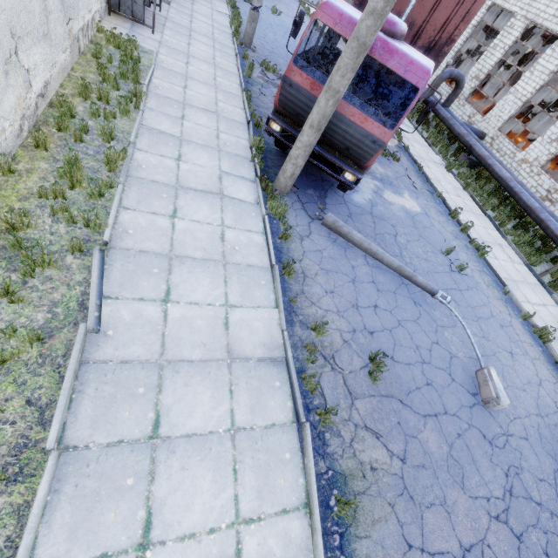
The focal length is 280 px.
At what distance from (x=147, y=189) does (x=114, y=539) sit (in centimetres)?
556

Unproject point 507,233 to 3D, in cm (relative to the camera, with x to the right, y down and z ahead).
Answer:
(1051, -210, 1281)

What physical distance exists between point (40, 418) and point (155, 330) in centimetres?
159

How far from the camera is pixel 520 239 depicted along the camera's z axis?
516 inches

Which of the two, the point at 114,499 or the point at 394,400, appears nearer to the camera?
the point at 114,499

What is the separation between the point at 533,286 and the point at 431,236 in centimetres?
499

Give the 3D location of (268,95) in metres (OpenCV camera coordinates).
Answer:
(-0.41, -7.58, 11.52)

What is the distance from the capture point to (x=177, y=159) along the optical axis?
22.4 feet

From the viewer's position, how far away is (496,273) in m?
10.0

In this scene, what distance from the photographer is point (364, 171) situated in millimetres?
7168

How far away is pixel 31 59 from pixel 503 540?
11874 mm

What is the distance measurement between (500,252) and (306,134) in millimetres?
10257

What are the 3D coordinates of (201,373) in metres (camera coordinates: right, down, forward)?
(-1.15, 1.41, 4.17)

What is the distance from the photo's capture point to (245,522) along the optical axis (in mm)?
3379

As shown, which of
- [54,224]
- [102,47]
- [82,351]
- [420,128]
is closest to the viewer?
[82,351]

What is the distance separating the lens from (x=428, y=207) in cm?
1130

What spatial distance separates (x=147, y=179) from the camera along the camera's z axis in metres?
6.04

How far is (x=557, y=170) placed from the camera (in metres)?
18.8

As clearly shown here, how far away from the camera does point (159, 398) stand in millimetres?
3771

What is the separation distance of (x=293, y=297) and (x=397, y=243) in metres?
4.86

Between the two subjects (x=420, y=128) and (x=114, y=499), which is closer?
(x=114, y=499)

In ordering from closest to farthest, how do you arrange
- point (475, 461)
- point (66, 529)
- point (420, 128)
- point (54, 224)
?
point (66, 529) < point (54, 224) < point (475, 461) < point (420, 128)
